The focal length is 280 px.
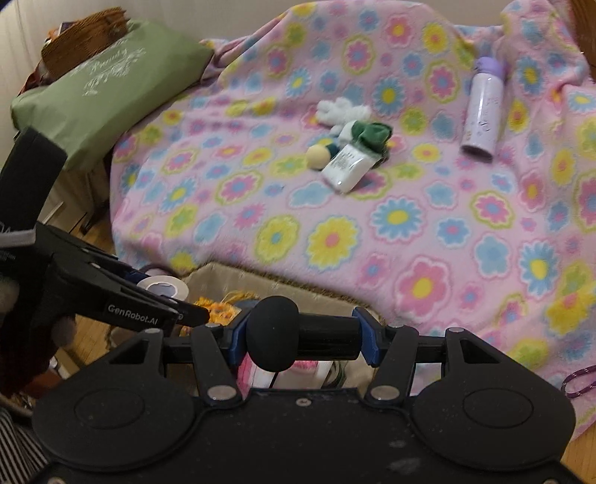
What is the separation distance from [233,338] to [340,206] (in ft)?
0.853

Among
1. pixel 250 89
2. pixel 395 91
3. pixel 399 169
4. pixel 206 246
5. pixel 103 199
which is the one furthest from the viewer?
pixel 103 199

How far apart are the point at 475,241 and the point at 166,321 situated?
0.305m

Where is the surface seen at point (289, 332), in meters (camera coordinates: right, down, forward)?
(-0.006, 0.033, 0.105)

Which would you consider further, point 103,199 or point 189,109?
point 103,199

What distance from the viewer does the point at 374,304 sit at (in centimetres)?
26.8

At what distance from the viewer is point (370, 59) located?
422 mm

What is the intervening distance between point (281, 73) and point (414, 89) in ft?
0.909

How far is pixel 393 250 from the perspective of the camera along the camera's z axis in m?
0.286

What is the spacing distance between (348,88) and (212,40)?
41.8cm

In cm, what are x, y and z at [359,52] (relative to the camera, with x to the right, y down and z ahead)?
(10.1, -36.4, 42.4)

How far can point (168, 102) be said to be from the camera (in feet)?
1.747

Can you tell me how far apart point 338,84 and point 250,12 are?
1.015 feet

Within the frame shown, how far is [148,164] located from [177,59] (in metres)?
0.276

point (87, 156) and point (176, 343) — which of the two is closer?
point (176, 343)

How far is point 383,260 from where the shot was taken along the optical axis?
28.2cm

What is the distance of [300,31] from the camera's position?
0.436 metres

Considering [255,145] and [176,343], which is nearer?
[176,343]

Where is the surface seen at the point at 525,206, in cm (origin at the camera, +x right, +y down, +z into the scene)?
(31.0, -5.7, 30.0)

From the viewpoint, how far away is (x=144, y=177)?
45.7cm

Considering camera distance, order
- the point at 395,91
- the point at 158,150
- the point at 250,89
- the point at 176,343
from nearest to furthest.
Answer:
the point at 176,343 → the point at 395,91 → the point at 158,150 → the point at 250,89

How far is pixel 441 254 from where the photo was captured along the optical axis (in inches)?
10.78

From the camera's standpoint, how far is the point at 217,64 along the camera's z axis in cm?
58.9
